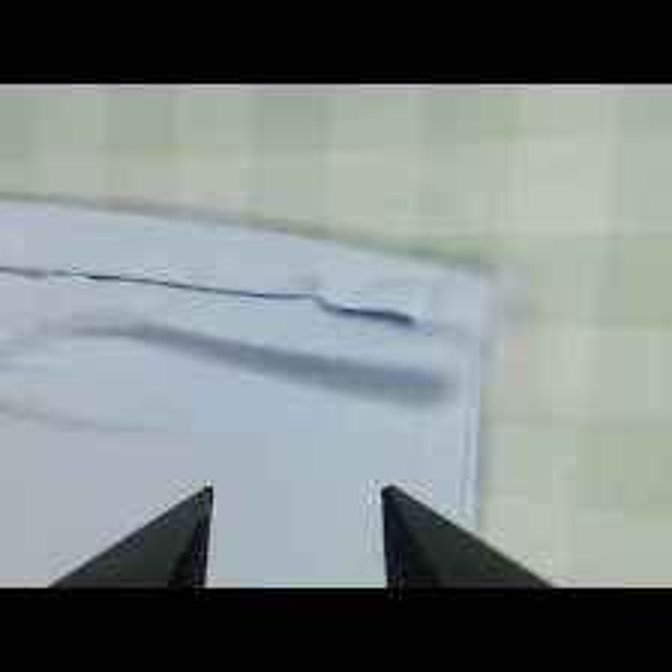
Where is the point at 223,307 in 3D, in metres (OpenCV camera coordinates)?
(-0.033, -0.032, 0.337)

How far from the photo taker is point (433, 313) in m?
0.306

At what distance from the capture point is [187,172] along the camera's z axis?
33.1cm

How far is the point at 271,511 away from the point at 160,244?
144 mm

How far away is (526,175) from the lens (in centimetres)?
28.8

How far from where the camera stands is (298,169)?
315 mm

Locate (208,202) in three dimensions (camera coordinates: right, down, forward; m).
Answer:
(-0.040, -0.082, 0.330)

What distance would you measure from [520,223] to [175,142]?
165 millimetres

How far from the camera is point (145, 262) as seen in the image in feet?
1.138

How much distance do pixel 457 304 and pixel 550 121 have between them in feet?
0.271

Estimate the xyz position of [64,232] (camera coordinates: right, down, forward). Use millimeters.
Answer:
(-118, -73, 358)

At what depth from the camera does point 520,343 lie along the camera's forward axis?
0.965 ft

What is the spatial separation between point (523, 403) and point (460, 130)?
12.0cm

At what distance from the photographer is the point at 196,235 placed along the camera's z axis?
335mm

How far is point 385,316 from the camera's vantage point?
31.3 cm

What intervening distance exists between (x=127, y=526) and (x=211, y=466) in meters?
0.063

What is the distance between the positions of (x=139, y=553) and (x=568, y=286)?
0.216 metres

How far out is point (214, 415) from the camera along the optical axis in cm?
34.4
